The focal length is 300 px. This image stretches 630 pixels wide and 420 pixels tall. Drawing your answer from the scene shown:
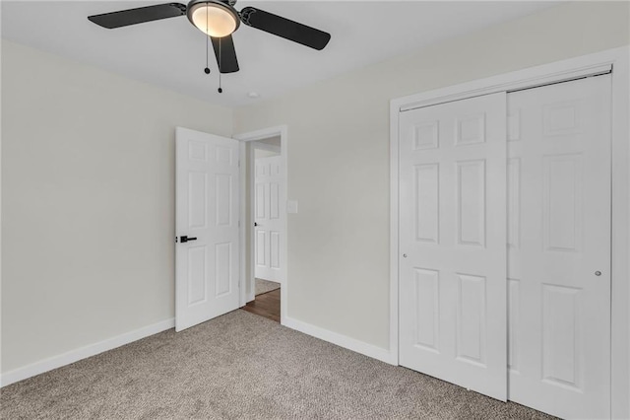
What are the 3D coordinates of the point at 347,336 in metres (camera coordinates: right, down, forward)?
(0.29, 1.12, 2.69)

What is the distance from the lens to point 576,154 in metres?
1.76

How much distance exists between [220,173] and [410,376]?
266cm

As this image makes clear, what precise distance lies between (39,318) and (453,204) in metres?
3.17

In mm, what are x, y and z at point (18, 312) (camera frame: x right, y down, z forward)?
(-2134, 733, 2186)

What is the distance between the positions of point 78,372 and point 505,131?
3494 mm

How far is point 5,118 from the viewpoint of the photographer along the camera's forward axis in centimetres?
213

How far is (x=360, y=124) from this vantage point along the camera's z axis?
102 inches

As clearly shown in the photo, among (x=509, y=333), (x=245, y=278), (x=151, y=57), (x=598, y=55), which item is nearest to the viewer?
(x=598, y=55)

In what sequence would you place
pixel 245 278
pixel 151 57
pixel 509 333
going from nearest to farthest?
1. pixel 509 333
2. pixel 151 57
3. pixel 245 278

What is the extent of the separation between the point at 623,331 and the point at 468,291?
0.76 m

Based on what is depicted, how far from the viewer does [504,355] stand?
6.42ft

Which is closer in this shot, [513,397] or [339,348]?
[513,397]

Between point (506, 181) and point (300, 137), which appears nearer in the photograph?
point (506, 181)

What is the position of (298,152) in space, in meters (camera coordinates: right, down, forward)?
(-0.16, -0.58, 3.04)

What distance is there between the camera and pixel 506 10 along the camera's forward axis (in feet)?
5.96

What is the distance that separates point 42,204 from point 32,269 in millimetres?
486

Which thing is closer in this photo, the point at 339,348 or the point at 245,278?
the point at 339,348

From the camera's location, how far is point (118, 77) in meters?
2.71

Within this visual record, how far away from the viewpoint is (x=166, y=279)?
311 cm

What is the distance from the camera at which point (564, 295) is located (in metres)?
1.80

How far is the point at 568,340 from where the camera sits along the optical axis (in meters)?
1.79

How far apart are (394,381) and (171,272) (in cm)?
234
